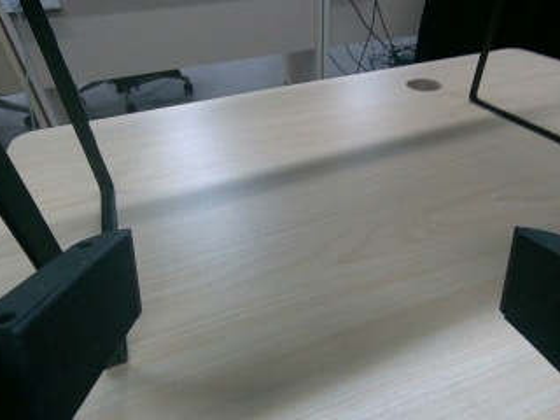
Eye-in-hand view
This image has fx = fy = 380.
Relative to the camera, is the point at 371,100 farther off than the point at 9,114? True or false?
false
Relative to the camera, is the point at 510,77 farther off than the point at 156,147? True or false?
true
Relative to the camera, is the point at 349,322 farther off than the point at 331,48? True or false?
false
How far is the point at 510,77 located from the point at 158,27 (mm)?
approx. 1322 mm
